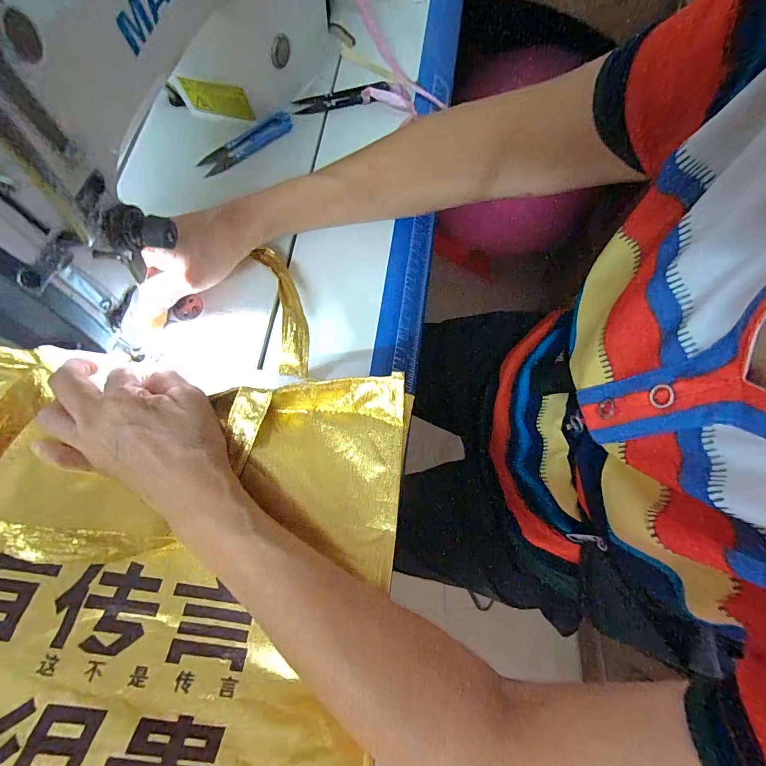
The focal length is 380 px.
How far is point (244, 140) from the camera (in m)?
0.378
